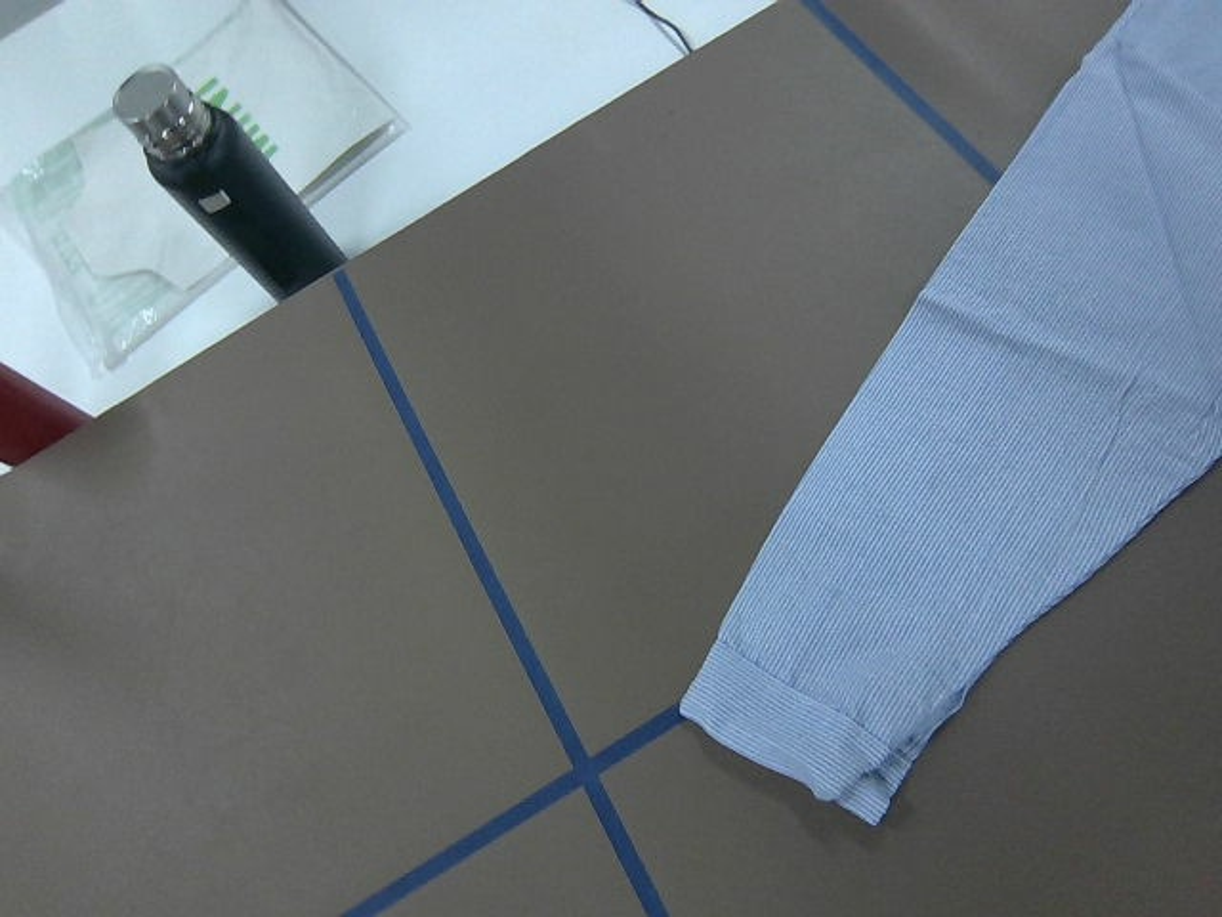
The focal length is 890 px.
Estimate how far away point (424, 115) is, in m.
0.847
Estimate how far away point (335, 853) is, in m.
0.496
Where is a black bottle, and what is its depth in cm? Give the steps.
Pixel: (205, 161)
Edges: (191, 214), (257, 148)
Span in pixels = √((257 - 191)² + (214 - 148)²) = 93 px
Physical span ≈ 6.8 cm
Depth = focal length · physical span / span in pixels = 890 · 6.8 / 93 = 65.1 cm
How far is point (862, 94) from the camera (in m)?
0.616
